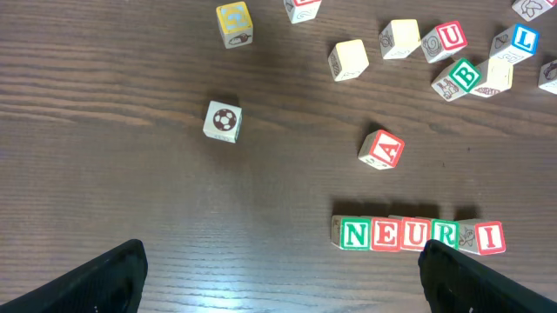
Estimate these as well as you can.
(1) Does the spot at <422, 208> lie beyond 8 in of the camera? Return a boolean.
Solution: True
(2) how far apart the spot at <36, 224> and the spot at <77, 238>
Solution: Somewhere around 1.5 in.
(3) Report the depth value at the spot at <290, 234>.
Solution: Approximately 11.3 in.
(4) How far from the camera would you say the spot at <77, 238> is?
Solution: About 10.4 in from the camera.
(5) what is distance between the spot at <290, 234> and the spot at <493, 184>
Solution: Around 9.5 in.
(6) The spot at <36, 224> — depth?
Solution: About 10.3 in.
(7) how far away is the spot at <507, 149> from the spot at <422, 208>
Solution: Best guess: 5.2 in.
